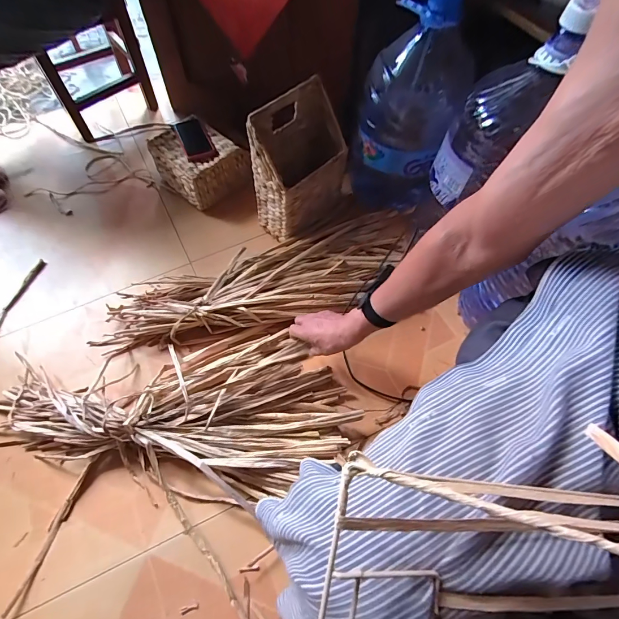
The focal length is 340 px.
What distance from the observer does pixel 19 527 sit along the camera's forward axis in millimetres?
577

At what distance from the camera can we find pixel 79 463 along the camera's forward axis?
0.64 meters

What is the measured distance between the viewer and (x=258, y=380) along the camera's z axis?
702 mm

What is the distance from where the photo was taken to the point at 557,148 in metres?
0.27

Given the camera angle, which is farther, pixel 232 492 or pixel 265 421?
pixel 265 421

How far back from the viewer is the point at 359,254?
894 millimetres

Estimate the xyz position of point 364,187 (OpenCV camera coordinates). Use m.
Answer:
(0.154, -0.354, 1.075)

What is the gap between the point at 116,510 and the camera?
0.61 m

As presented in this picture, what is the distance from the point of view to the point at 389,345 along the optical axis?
0.82 metres

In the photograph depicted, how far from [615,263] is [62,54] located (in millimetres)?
1647

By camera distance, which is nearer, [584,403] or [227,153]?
[584,403]

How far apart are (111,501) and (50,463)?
15.7 centimetres

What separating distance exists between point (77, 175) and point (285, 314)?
32.79 inches

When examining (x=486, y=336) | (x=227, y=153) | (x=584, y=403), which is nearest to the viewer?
(x=584, y=403)

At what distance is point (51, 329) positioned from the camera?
79.1 centimetres

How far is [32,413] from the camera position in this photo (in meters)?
0.66

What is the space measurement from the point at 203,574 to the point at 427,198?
0.98 metres

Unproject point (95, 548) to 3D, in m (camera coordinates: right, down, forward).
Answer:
(-0.403, 0.450, 0.572)

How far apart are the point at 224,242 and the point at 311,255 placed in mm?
253

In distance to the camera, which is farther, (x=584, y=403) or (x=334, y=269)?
(x=334, y=269)

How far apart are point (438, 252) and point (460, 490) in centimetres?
30.1

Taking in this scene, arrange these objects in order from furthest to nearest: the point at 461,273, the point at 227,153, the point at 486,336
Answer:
the point at 227,153, the point at 461,273, the point at 486,336

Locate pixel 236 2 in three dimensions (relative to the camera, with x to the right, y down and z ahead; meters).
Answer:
(-0.181, -0.728, 0.880)
